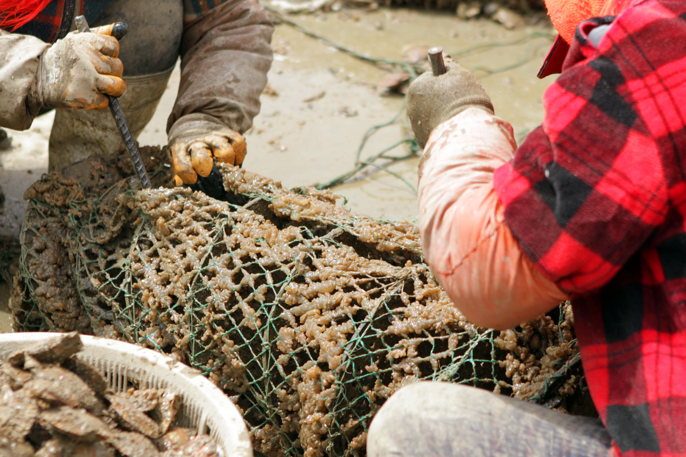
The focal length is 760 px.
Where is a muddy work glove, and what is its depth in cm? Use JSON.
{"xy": [78, 72], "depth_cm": 107.4}
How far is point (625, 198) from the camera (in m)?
0.667
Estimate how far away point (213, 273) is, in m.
0.992
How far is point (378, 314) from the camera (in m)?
0.906
